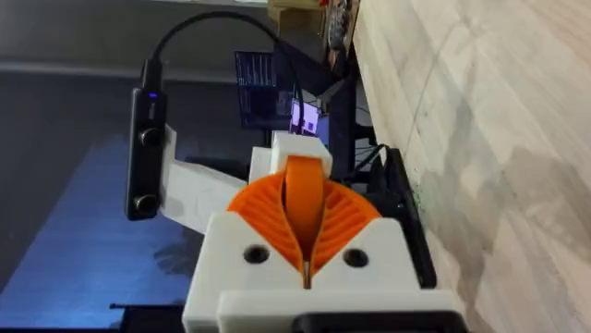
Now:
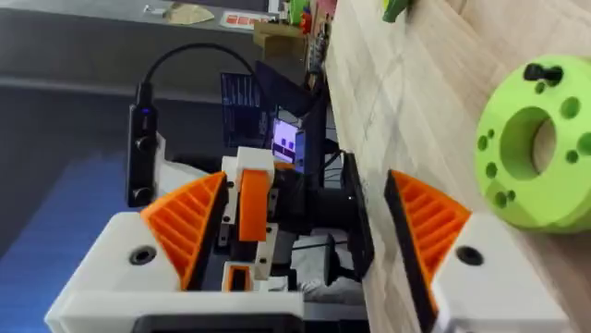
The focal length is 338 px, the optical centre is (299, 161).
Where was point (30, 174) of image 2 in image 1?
[50, 161]
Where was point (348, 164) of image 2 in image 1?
[393, 162]
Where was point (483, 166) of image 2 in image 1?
out of view
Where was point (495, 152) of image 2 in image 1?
out of view
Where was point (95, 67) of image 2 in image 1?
[107, 50]
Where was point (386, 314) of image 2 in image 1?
out of view
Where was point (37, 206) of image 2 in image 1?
[58, 193]
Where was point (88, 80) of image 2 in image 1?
[100, 64]
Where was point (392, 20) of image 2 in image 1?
out of view
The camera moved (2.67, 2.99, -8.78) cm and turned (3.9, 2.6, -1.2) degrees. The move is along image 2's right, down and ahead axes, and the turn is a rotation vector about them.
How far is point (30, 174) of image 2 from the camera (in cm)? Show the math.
Match in image 1: (50, 161)
Lens distortion: small
Without the rotation = (50, 161) rotated by (-3.9, -2.6, 1.2) degrees = (25, 179)
Shift in x = 25 - 30 = -5 px, too small to triangulate
Depth by eye ≈ 248.0 cm
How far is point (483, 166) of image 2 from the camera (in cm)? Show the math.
Match in image 1: out of view, so can't triangulate
Depth by eye ≈ 20.4 cm
